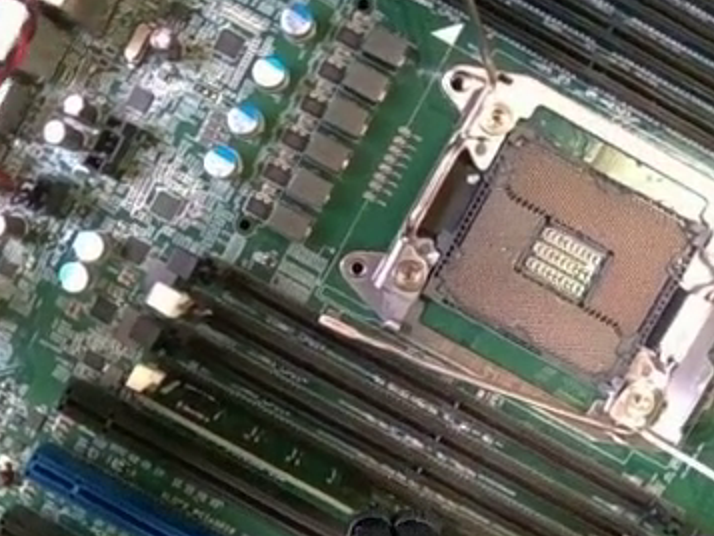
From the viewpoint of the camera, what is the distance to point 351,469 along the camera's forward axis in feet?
0.686

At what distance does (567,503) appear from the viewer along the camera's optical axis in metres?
0.209

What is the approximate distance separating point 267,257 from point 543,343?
7.7 cm

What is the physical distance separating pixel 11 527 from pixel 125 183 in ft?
0.321

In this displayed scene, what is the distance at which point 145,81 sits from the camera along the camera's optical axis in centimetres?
21.2

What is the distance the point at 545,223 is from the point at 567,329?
0.029 metres

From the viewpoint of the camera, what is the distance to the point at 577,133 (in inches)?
8.33

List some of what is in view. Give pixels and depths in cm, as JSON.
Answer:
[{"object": "motherboard", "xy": [293, 77], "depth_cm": 21.2}, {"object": "empty processor socket", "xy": [559, 251], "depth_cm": 21.2}]

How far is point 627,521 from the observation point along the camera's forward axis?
21.2cm

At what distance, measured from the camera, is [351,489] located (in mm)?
209

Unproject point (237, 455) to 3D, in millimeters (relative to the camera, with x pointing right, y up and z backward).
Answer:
(-32, -50, -207)

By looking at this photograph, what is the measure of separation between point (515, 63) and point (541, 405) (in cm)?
9.0

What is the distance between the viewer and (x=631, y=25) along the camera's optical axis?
0.208 meters

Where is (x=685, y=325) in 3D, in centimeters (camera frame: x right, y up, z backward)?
(8.6, -1.5, -20.8)

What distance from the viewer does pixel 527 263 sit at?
0.212 meters
